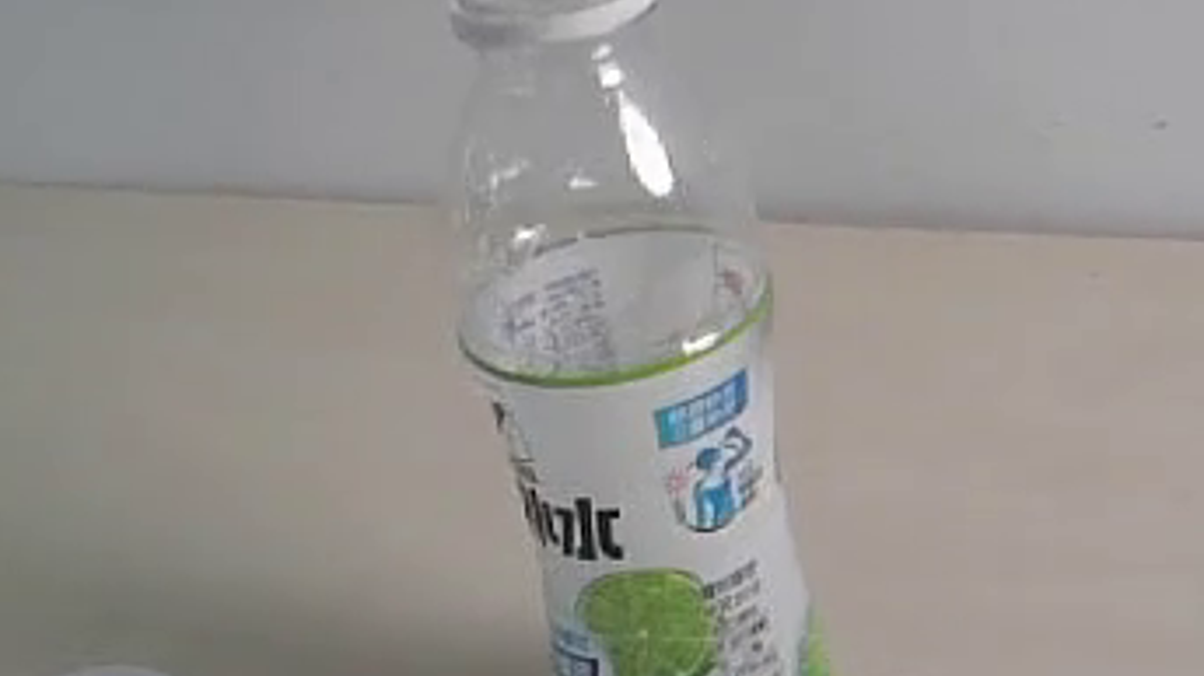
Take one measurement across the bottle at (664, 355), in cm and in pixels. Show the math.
Physical size: about 6.5 cm
Endpoints: (487, 402), (772, 328)
Size in the image = sqrt((772 - 487)^2 + (402 - 328)^2) = 294 px
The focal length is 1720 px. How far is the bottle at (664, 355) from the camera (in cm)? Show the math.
Distance = focal length * physical size / size in the image = 1720 * 6.5 / 294 = 38.0 cm
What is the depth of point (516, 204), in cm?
36.1
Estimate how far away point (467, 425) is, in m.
0.621
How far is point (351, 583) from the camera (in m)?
0.550
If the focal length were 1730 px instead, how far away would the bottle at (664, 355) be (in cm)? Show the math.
Distance = focal length * physical size / size in the image = 1730 * 6.5 / 294 = 38.2 cm
